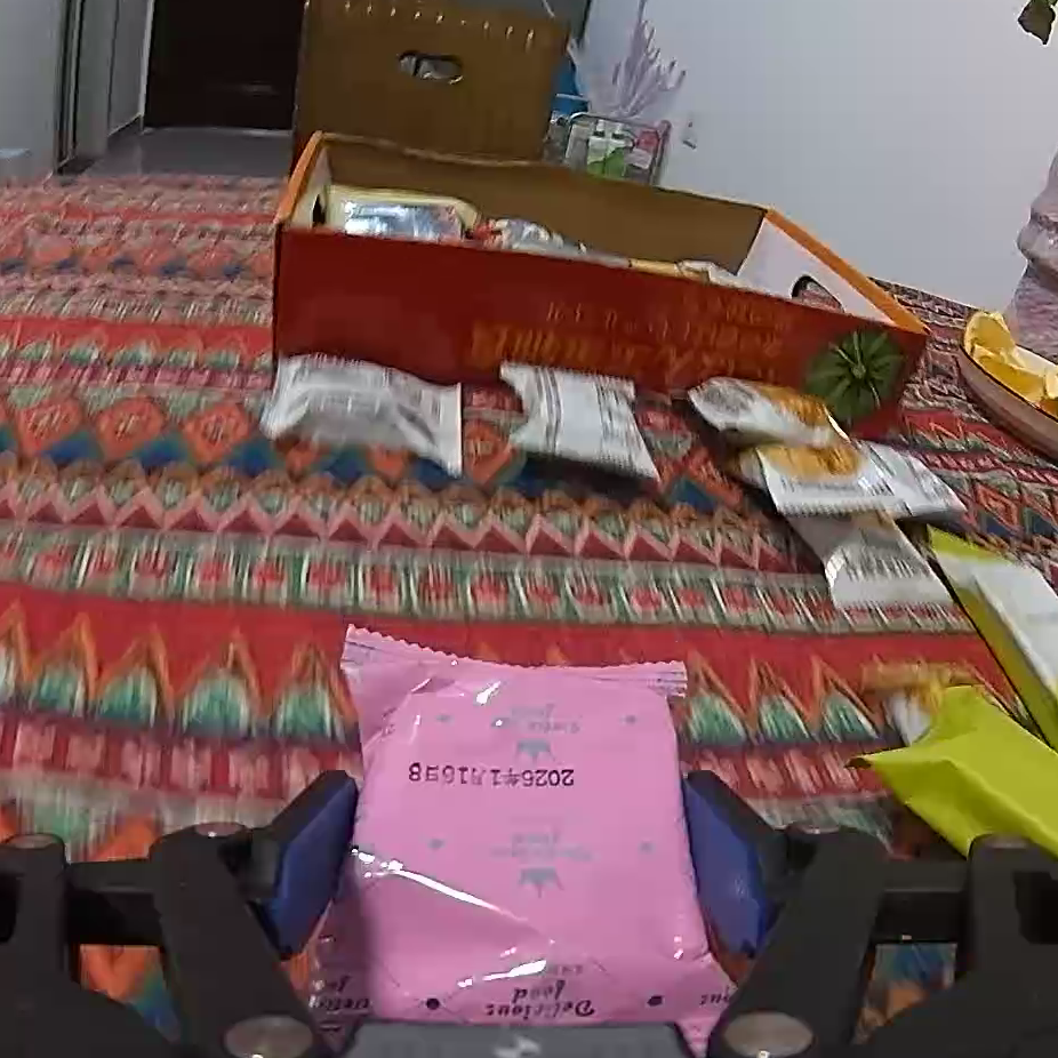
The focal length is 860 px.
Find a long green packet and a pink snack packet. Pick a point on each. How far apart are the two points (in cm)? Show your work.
Long green packet: at (1039, 641), depth ≈ 28.9 cm
Pink snack packet: at (518, 879), depth ≈ 12.6 cm
Offset across the image ≈ 20.3 cm
Depth offset = 28.9 − 12.6 = 16.3 cm
Straight-line distance = √(offset across the image² + depth offset²) = √(20.3² + 16.3²) = 26.0 cm
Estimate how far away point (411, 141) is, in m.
1.126
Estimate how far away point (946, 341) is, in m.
0.663
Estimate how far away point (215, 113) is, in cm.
394.2
